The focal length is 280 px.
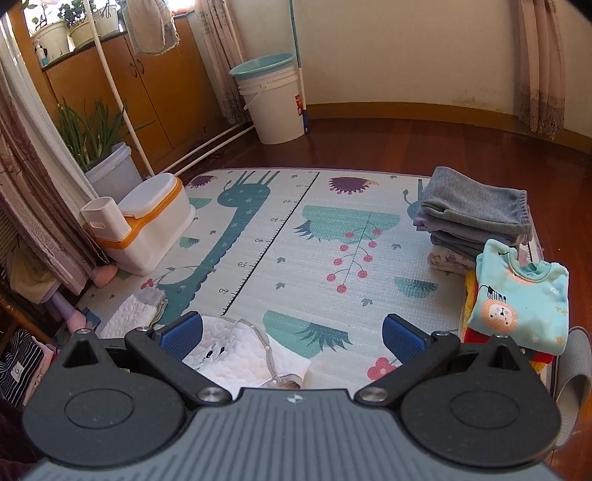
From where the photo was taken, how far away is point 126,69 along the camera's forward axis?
110.9 centimetres

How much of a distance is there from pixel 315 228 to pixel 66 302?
3.050 ft

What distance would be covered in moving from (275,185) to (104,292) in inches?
31.60

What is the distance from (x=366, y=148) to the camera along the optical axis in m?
1.14

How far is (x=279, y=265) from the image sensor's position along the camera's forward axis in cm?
75.5

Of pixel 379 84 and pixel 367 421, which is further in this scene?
pixel 379 84

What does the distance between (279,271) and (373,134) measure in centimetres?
91.7

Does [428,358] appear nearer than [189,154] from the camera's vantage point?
Yes

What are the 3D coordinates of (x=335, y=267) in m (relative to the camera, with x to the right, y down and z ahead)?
(0.108, 0.047, 0.700)

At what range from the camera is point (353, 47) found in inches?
45.32

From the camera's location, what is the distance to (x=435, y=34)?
0.90 m

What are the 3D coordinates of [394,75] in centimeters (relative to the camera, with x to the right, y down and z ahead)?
(54.0, -92.1, 117.5)

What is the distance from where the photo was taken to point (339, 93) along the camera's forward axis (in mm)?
1401

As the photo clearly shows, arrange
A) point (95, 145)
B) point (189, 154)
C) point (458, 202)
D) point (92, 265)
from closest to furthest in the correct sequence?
point (458, 202) < point (92, 265) < point (95, 145) < point (189, 154)

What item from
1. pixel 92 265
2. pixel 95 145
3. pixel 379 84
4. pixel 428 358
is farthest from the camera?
pixel 379 84

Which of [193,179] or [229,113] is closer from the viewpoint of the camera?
[193,179]

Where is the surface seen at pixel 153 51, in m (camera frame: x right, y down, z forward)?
(-0.687, -0.981, 0.970)

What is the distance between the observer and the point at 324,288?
661 mm

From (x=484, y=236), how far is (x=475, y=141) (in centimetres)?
85.2

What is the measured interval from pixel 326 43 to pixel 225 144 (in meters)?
0.83

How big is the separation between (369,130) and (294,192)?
2.036 feet

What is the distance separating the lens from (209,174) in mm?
1346

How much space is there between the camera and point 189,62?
1441 millimetres
